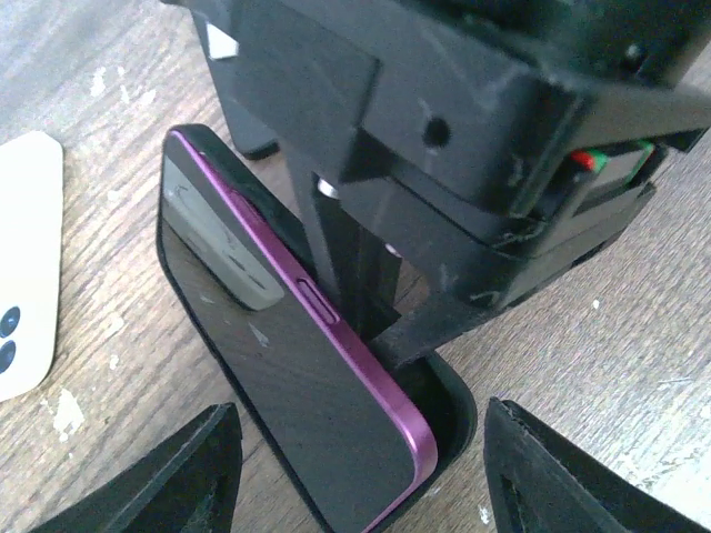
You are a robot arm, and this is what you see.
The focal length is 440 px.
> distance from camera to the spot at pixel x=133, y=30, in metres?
0.276
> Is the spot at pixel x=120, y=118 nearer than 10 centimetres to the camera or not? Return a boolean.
false
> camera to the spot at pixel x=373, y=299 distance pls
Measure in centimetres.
12.4
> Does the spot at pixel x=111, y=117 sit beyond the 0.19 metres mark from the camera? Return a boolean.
true
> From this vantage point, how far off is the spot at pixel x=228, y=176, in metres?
0.143
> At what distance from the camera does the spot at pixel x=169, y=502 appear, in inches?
2.4
